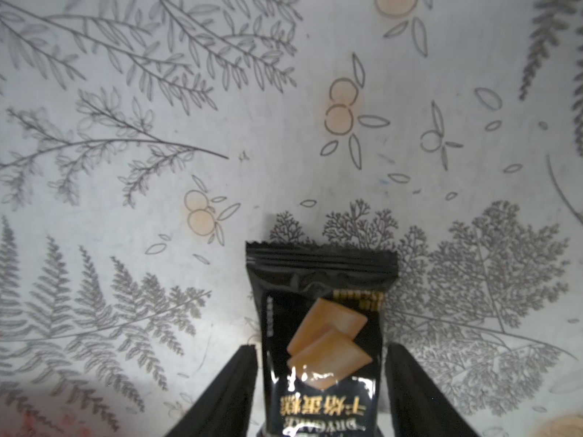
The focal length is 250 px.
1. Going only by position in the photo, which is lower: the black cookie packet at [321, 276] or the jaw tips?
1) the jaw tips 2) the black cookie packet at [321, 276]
1)
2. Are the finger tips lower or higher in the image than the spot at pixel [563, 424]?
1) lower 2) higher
2)
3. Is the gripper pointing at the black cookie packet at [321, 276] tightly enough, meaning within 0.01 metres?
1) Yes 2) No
2)
